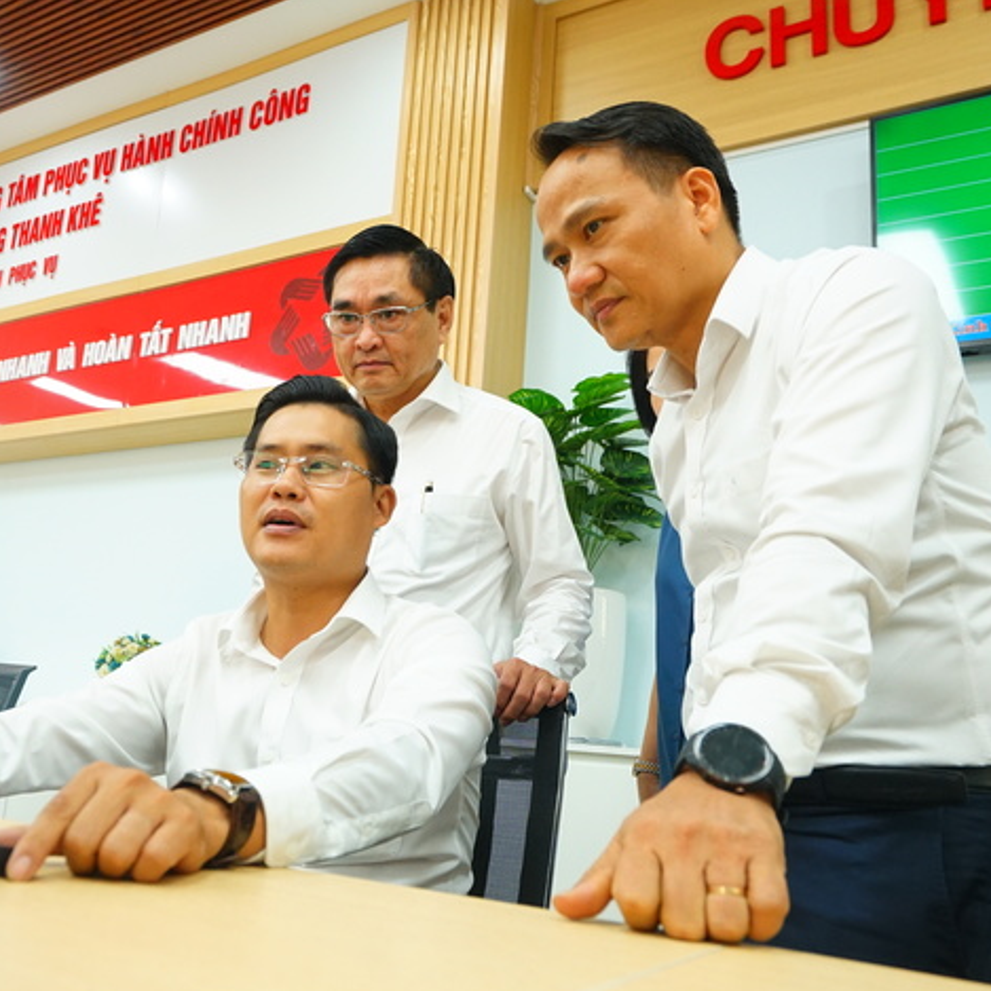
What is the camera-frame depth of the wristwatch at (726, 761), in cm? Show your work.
Edges: (683, 744), (789, 783)
Actual span across the line of sight ≈ 6.3 cm
Span in the image = √((789 - 683)² + (783 - 744)²) = 113 px
Focal length ≈ 1060 px
Depth = focal length · actual span / span in the image = 1060 · 6.3 / 113 = 59.1 cm
